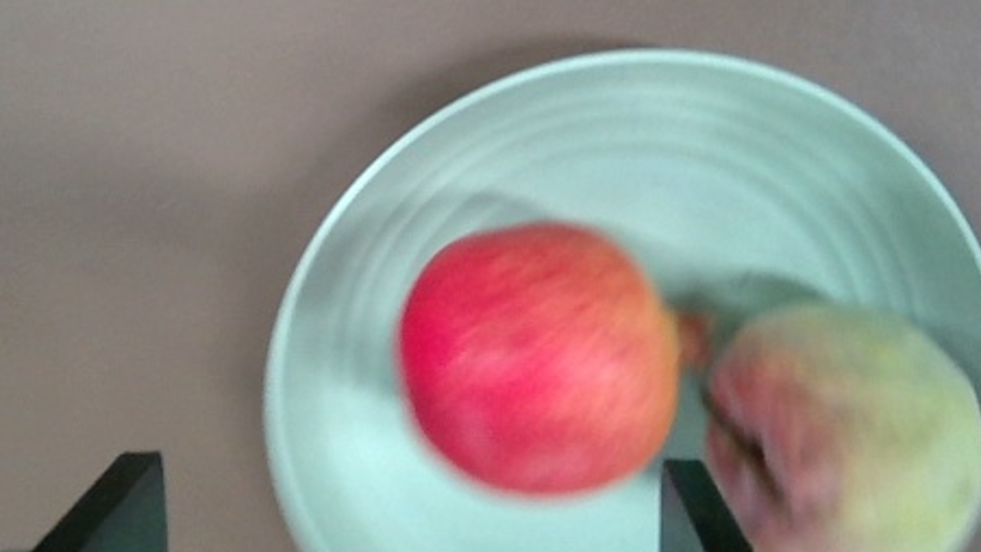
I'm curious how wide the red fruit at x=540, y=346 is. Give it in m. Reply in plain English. It's about 0.075 m across.
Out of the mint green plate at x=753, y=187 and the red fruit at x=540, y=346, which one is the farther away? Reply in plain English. I think the mint green plate.
